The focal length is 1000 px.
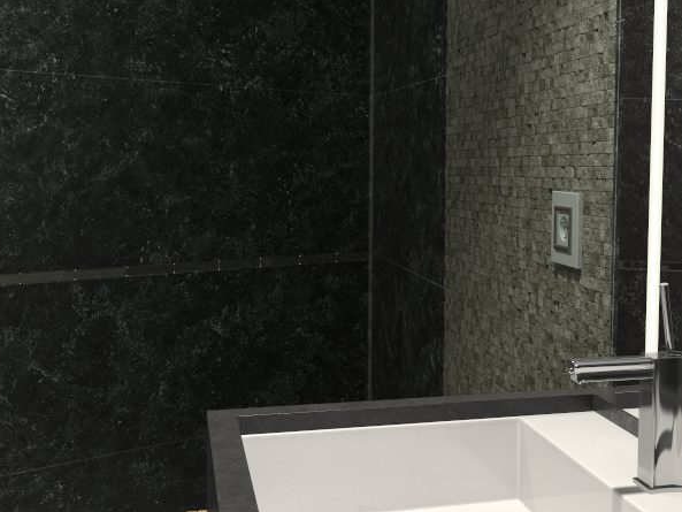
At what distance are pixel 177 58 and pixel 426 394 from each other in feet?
4.13

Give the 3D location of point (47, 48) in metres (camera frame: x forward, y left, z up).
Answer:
(2.93, 0.79, 0.57)

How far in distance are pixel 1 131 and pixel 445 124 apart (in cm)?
120

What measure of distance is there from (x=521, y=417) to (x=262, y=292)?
196 cm

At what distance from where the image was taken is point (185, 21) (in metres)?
3.15

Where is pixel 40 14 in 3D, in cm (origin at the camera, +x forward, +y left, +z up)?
(291, 80, 66)

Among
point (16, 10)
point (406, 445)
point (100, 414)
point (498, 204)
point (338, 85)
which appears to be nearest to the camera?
point (406, 445)

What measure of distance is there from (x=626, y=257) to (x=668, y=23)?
337 mm

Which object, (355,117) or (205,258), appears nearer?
(205,258)

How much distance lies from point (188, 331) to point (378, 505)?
72.7 inches

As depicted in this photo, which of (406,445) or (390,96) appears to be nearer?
(406,445)

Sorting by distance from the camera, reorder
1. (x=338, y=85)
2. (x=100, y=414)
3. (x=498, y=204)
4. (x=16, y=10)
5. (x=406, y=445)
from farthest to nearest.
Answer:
1. (x=338, y=85)
2. (x=100, y=414)
3. (x=16, y=10)
4. (x=498, y=204)
5. (x=406, y=445)

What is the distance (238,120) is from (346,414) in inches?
77.2

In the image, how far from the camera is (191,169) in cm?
320

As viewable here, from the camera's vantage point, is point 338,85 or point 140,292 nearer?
point 140,292

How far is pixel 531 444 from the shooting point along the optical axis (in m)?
1.44

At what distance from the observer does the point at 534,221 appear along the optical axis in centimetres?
191

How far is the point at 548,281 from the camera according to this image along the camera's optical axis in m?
1.84

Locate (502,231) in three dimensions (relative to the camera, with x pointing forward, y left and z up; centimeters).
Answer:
(212, -34, 5)

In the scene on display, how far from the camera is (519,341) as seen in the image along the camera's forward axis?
201cm

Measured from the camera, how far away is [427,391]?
2807 millimetres

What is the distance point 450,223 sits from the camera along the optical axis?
100.0 inches

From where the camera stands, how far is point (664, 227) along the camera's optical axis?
1276 millimetres
